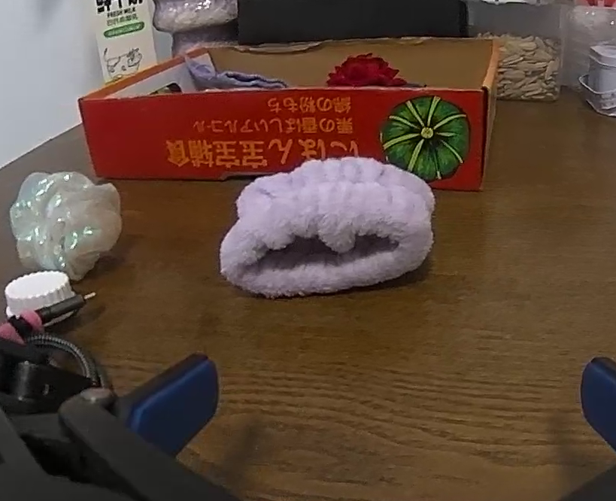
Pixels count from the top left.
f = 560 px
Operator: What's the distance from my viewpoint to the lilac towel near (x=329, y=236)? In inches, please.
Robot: The camera is 9.6in from the lilac towel near (x=329, y=236).
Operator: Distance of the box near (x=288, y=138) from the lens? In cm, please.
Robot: About 38.1cm.
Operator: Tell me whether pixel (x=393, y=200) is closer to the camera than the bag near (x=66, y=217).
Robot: yes
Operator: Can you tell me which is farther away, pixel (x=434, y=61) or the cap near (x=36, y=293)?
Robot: Pixel (x=434, y=61) sits farther back.
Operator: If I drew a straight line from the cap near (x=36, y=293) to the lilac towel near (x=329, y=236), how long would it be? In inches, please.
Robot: Roughly 5.9in.
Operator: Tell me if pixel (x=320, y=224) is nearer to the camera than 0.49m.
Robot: yes
